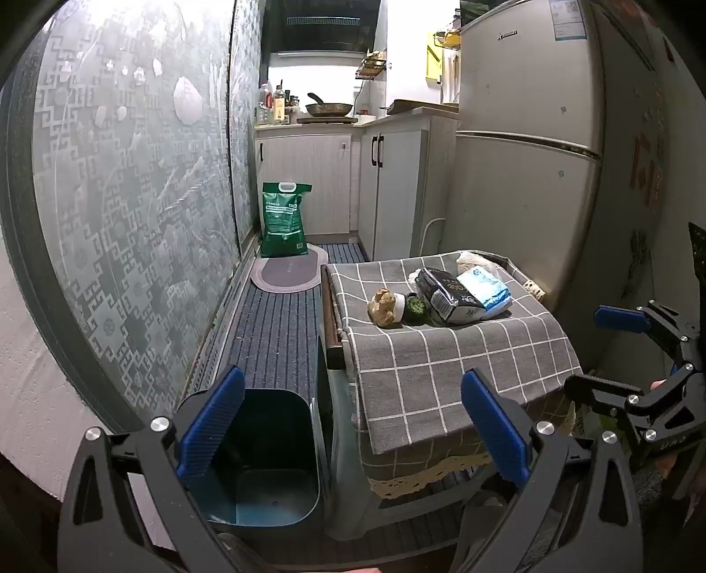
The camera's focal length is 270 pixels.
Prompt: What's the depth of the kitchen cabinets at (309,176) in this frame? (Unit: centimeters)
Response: The depth is 141.5 cm.

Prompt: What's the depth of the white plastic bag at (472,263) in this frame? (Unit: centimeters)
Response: Estimated at 35.6 cm.

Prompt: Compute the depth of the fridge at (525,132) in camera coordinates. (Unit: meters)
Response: Roughly 0.320 m.

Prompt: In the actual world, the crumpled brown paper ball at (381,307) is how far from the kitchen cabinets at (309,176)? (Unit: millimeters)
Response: Estimated: 1341 mm.

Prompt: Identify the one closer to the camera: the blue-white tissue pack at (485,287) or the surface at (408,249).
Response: The blue-white tissue pack at (485,287), it seems.

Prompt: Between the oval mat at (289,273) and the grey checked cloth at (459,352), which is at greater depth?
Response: The more distant is the oval mat.

